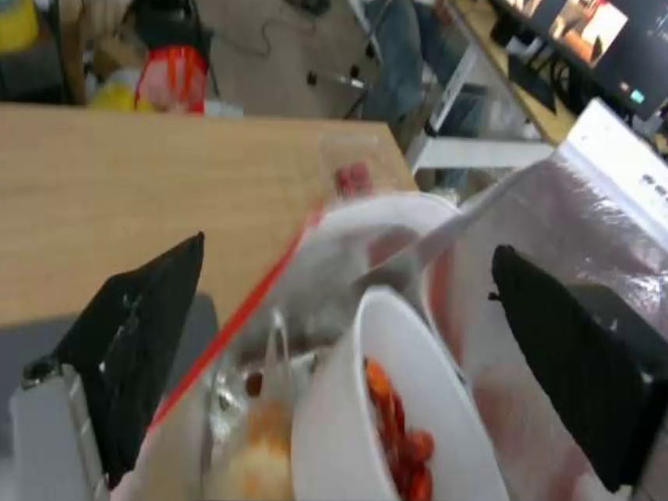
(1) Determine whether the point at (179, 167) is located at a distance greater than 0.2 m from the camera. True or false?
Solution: true
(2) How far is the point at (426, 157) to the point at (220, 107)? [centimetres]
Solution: 98.3 cm
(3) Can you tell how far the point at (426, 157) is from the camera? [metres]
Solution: 1.761 m
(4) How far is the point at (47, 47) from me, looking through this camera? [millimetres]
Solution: 711 mm
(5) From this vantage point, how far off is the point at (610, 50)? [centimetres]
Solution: 112.6 cm
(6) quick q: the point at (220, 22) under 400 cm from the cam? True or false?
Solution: true
